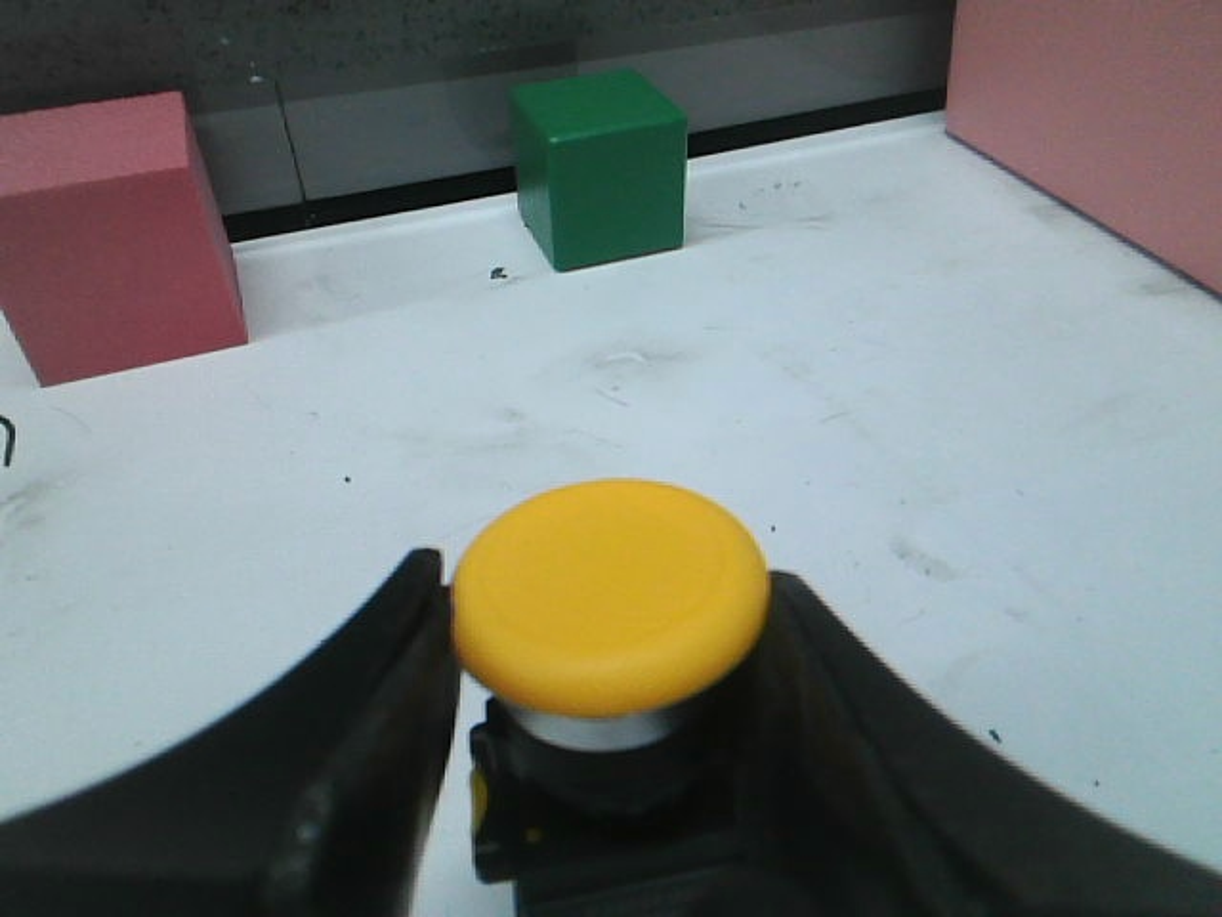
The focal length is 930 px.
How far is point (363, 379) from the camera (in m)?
0.279
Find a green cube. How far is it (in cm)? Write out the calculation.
Pixel: (600, 142)
Edges: (590, 77), (616, 258)
Apparent span = √((616 - 590)² + (258 - 77)²) = 183 px
True span ≈ 6.3 cm
Distance = focal length · true span / apparent span = 930 · 6.3 / 183 = 32.0 cm
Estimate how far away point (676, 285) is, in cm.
31.7
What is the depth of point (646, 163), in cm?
30.7
